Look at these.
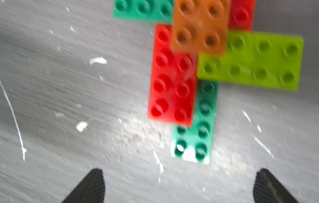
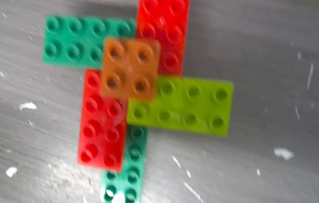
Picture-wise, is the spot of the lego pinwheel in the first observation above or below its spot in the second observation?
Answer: above
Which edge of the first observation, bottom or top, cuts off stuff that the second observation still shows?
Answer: top
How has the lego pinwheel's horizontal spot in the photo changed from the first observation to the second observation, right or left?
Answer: left
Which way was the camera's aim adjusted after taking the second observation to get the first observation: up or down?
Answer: down
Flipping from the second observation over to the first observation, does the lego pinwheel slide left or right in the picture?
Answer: right
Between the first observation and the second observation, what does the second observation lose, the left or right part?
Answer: left
